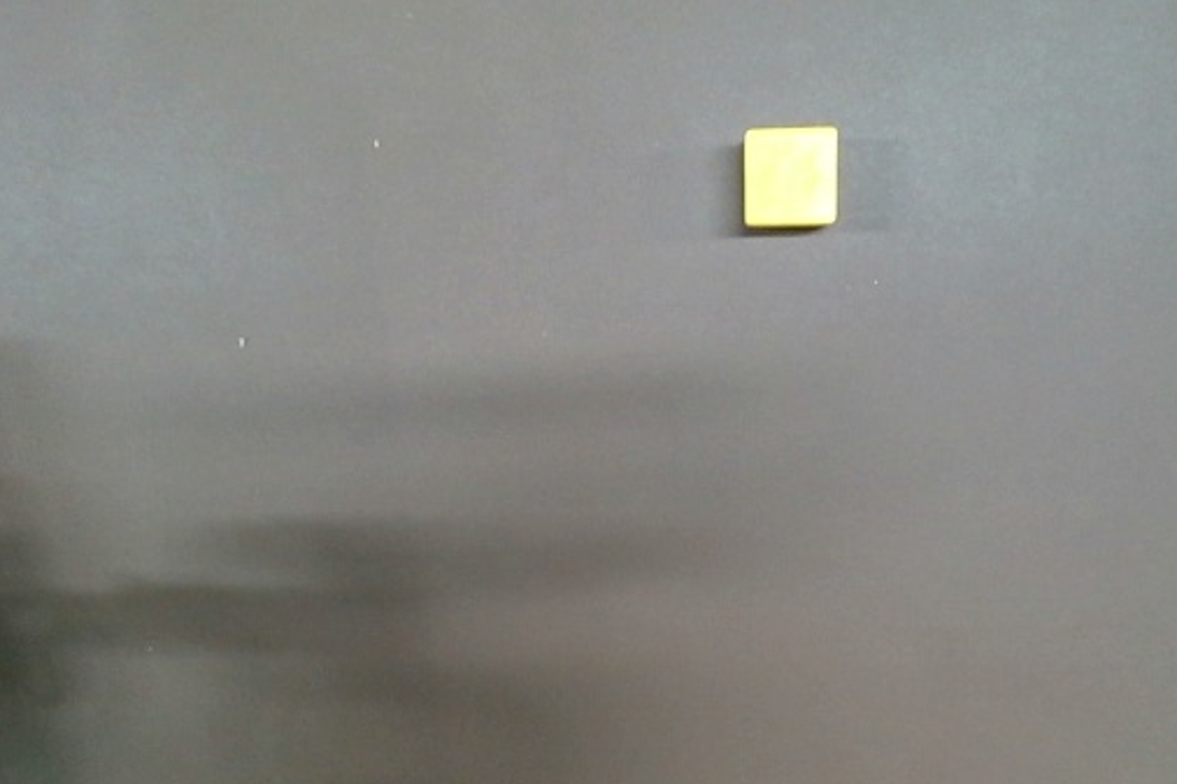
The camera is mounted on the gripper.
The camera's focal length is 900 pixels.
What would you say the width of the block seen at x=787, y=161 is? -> Approximately 4.9 centimetres
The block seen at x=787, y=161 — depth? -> Approximately 48.2 centimetres
